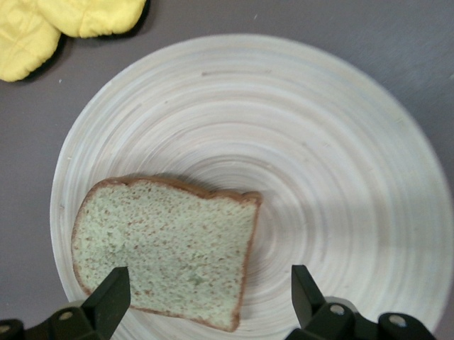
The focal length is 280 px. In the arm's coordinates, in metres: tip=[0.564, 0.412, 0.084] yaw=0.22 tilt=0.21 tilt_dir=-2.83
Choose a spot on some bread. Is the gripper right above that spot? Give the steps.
Bread: at (181, 236)
Where the gripper would land: (227, 239)
Offset right in the image ≈ -0.036 m
Offset up in the image ≈ 0.001 m
Image right, in the arm's axes = (cos(yaw), sin(yaw)) = (cos(0.22), sin(0.22)) = (0.976, 0.218)
Image up, in the arm's axes = (-sin(yaw), cos(yaw)) = (-0.218, 0.976)
Move = offset right · image right + offset up · image up = -0.036 · (0.976, 0.218) + 0.001 · (-0.218, 0.976) = (-0.035, -0.007) m
Target = tip + move = (0.564, 0.412) + (-0.035, -0.007) = (0.529, 0.405) m
Distance to move = √((-0.035)² + (-0.007)²) = 0.036 m
Lined up (within 0.02 m)? 0.036 ≥ 0.02, so no
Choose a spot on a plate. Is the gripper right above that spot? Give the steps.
Plate: at (267, 115)
Where the gripper would land: (227, 239)
Offset right in the image ≈ 0.028 m
Offset up in the image ≈ 0.095 m
Image right, in the arm's axes = (cos(yaw), sin(yaw)) = (cos(0.22), sin(0.22)) = (0.976, 0.218)
Image up, in the arm's axes = (-sin(yaw), cos(yaw)) = (-0.218, 0.976)
Move = offset right · image right + offset up · image up = 0.028 · (0.976, 0.218) + 0.095 · (-0.218, 0.976) = (0.007, 0.099) m
Target = tip + move = (0.564, 0.412) + (0.007, 0.099) = (0.571, 0.511) m
Distance to move = √(0.007² + 0.099²) = 0.099 m
Lined up (within 0.02 m)? 0.099 ≥ 0.02, so no
